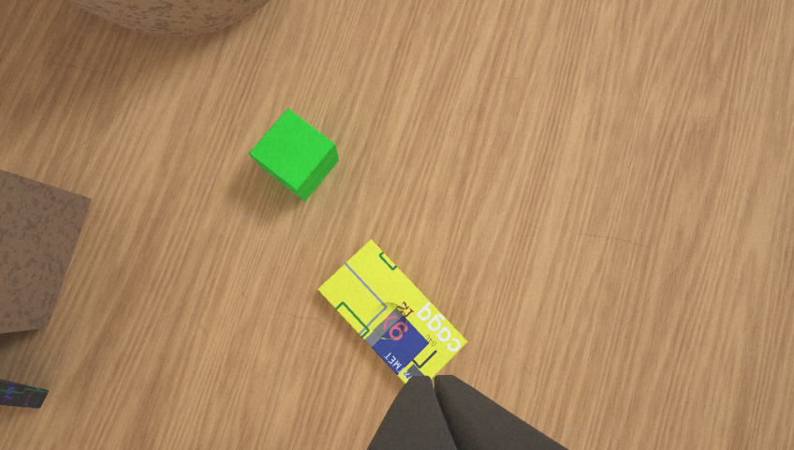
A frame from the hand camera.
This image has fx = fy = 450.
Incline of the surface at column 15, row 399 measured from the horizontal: 90°
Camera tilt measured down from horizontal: 81°
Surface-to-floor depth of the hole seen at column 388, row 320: 0.5 cm
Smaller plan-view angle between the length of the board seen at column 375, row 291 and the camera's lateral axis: 46°
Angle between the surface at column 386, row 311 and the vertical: 90°
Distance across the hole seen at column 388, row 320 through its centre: 1.9 cm
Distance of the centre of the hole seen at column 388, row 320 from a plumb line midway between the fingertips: 1.7 cm
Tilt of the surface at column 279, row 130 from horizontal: 0°
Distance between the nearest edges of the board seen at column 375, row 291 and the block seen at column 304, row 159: 4.1 cm
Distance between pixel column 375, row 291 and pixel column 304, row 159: 7.7 cm
